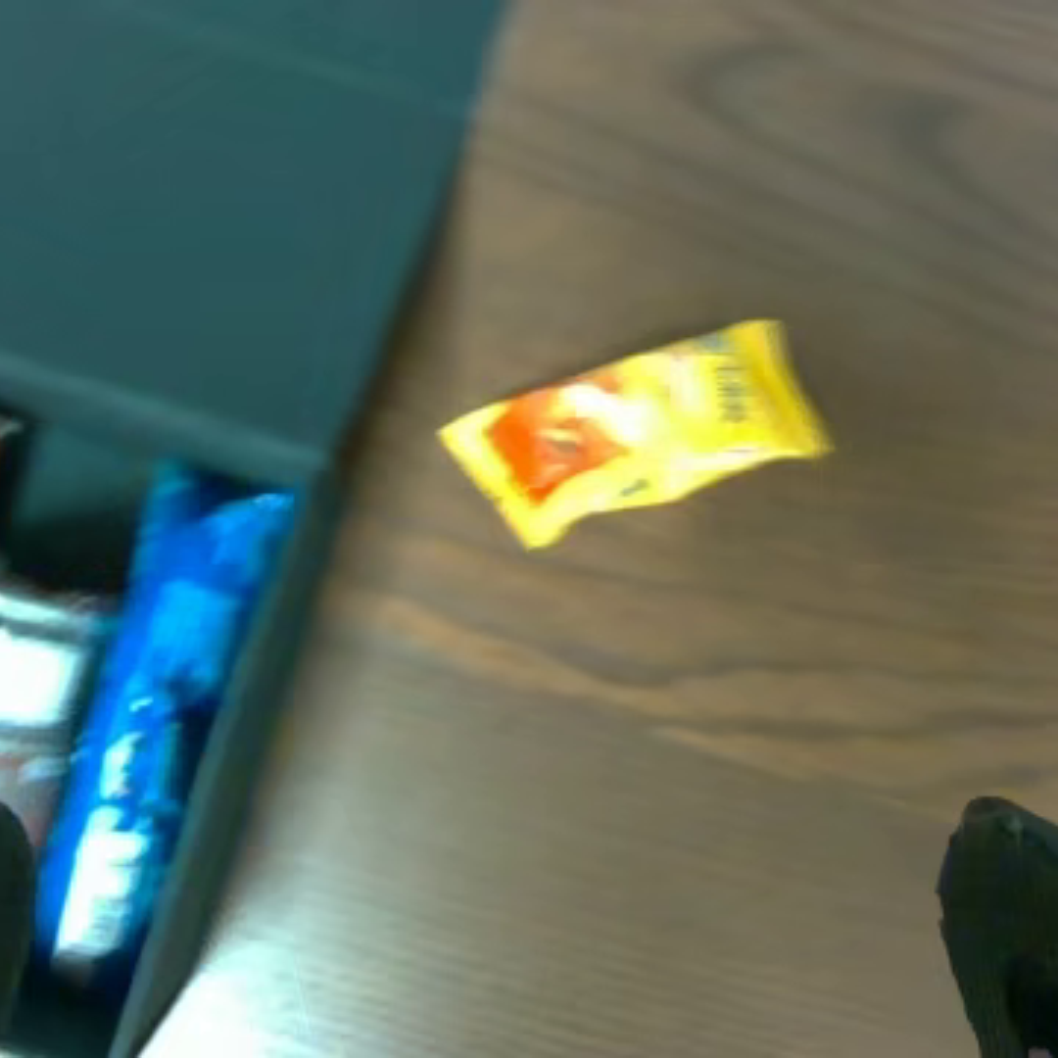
1. is the small yellow packet less than 4.2 inches across
yes
2. Imagine someone sliding the small yellow packet over to the dark box at 92,233. Right or left, in the image?
left
3. In the frame, which way do you look from the small yellow packet to find the dark box at 92,233: down or up?
up
